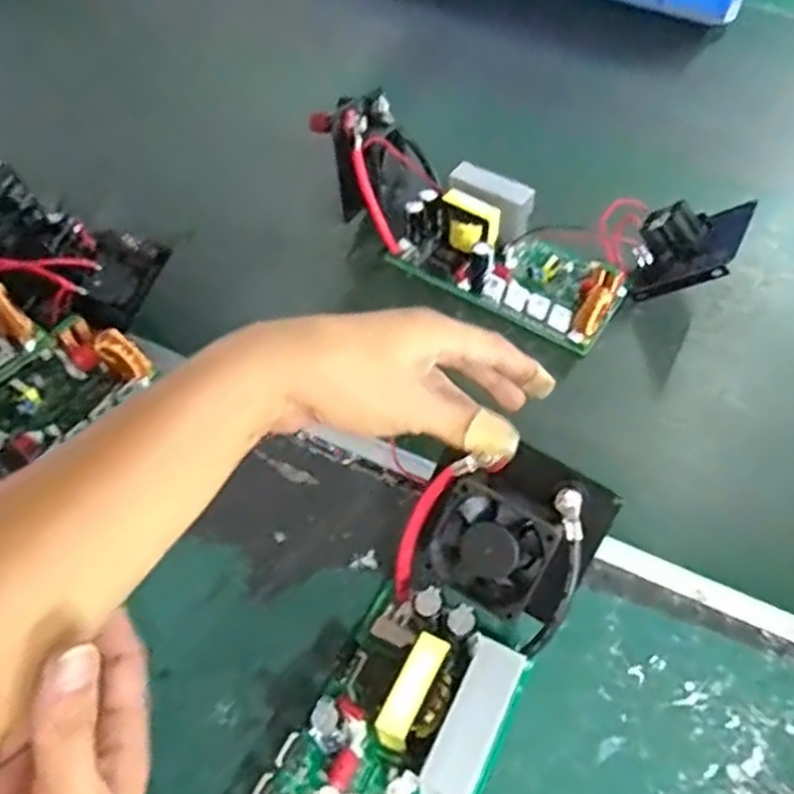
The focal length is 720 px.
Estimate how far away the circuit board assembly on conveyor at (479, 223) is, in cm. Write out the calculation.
Edges: (308, 123), (739, 251)
True size ≈ 36.4 cm
Size in the image = √((739 − 308)² + (251 − 123)²) = 450 px
Depth = focal length × true size / size in the image = 720 × 36.4 / 450 = 58.2 cm
